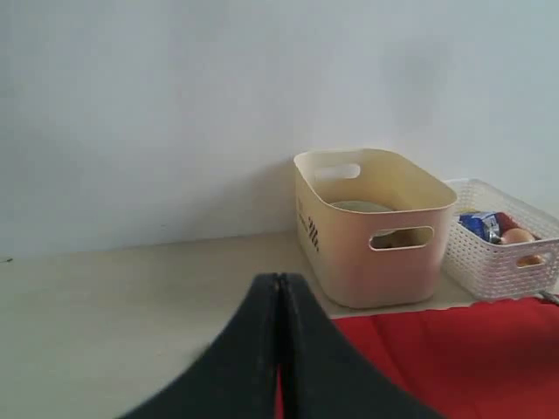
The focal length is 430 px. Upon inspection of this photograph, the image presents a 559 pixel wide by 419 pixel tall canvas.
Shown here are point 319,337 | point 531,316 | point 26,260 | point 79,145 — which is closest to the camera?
point 319,337

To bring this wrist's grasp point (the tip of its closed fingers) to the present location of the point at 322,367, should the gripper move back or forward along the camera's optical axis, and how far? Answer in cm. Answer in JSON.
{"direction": "back", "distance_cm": 4.7}

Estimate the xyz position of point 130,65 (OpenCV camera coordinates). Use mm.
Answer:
(-196, -165, 576)

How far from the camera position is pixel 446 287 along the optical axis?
1.914ft

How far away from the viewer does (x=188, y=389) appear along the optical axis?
0.065 m

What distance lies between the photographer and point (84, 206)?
0.645 m

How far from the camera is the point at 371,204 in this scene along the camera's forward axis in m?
0.721

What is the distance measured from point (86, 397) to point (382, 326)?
0.321m

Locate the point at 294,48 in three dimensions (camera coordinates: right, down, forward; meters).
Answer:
(0.024, -0.201, 0.612)

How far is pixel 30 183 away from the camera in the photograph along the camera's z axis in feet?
2.015

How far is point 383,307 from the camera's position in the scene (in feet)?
1.784

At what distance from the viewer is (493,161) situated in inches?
30.35

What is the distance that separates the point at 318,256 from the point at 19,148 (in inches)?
16.96

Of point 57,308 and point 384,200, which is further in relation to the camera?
point 384,200

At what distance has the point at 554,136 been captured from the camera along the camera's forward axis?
2.539ft

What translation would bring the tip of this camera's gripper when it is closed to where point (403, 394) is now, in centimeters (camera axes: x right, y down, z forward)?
(1.7, -0.1, -5.4)

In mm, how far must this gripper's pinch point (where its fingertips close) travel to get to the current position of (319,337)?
37

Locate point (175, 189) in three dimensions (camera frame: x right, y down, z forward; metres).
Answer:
(-0.157, 0.000, 0.664)

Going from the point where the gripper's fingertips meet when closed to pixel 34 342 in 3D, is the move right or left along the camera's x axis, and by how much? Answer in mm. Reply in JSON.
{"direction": "left", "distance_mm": 281}

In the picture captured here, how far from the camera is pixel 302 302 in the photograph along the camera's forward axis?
0.097m

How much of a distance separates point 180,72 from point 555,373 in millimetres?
565

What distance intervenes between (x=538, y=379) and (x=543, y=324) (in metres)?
0.098

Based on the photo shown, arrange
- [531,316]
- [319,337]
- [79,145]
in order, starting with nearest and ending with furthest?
[319,337] → [531,316] → [79,145]

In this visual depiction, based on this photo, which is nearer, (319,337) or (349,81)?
(319,337)

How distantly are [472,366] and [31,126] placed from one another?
0.612 metres

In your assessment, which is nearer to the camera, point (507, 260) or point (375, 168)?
point (507, 260)

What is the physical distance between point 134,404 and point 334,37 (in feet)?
1.702
